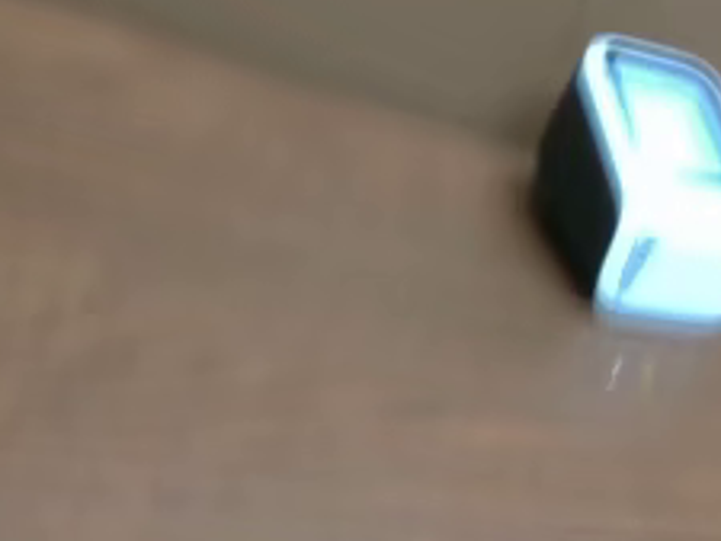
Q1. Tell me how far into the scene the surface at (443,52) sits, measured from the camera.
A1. Around 59.2cm

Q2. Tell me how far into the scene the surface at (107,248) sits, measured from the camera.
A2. Around 39.9cm

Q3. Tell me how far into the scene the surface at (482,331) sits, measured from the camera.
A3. Around 43.7cm

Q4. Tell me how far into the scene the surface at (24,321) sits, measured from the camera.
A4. Around 34.9cm

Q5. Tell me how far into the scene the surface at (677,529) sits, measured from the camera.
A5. Around 37.5cm

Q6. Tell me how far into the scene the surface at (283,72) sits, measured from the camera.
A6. Around 58.6cm

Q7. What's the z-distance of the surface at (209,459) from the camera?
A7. Around 32.6cm

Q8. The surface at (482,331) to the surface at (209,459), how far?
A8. Around 15.1cm

